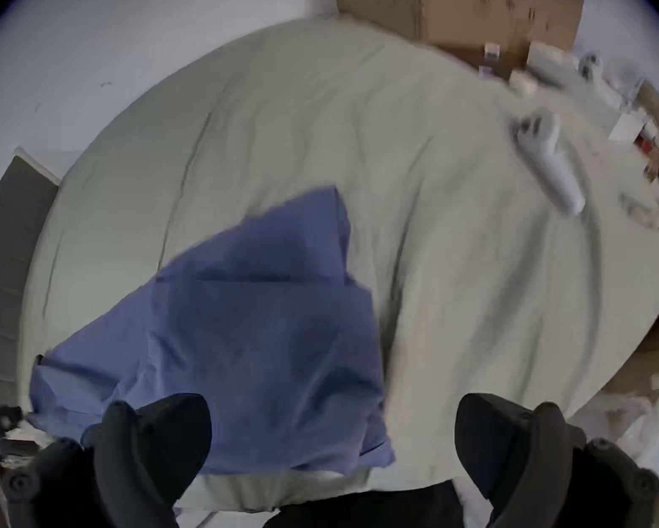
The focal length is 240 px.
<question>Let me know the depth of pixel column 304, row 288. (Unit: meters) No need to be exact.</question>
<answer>0.17 meters</answer>
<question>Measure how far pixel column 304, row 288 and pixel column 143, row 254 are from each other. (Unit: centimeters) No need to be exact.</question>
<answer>21 centimeters</answer>
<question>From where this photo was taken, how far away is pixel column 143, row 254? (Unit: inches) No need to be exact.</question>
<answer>9 inches</answer>
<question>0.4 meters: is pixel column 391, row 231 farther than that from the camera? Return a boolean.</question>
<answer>false</answer>
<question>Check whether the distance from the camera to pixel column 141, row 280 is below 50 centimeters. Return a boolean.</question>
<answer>true</answer>
